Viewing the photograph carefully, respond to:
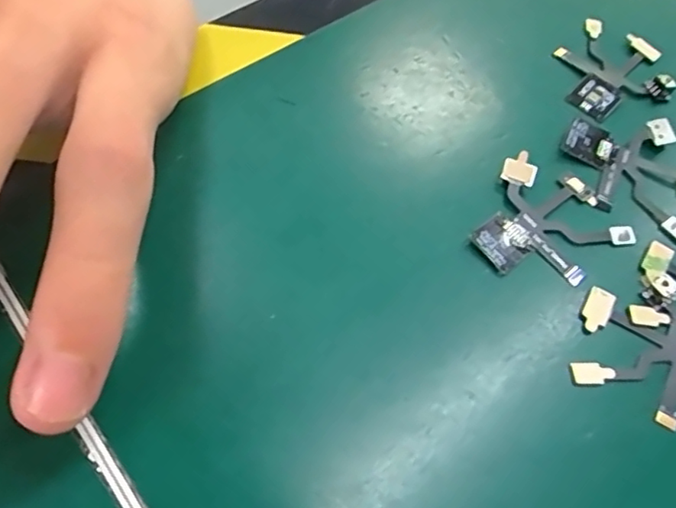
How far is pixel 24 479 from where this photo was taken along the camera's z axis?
10.6cm

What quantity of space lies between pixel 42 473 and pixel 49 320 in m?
0.034

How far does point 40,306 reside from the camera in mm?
92

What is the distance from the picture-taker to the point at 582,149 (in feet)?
0.499

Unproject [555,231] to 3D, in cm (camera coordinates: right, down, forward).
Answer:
(5.1, -0.5, 14.0)

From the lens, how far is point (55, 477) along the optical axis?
106mm

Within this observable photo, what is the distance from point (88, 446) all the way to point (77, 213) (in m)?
0.045

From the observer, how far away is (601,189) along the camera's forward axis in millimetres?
149

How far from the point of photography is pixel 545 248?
13.9cm

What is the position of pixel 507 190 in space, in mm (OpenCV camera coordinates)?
(41, -15, 144)

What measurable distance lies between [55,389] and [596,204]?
0.125m

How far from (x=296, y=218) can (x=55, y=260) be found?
1.264 ft

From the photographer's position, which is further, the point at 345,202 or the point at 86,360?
the point at 345,202

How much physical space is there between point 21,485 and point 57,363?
3.3cm

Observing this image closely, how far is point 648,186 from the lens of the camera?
0.492 feet

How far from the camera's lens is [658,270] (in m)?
0.137

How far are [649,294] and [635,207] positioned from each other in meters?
0.024

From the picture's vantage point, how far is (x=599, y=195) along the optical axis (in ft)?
0.486

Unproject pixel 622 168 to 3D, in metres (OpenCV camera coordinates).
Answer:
(0.072, -0.022, 0.151)
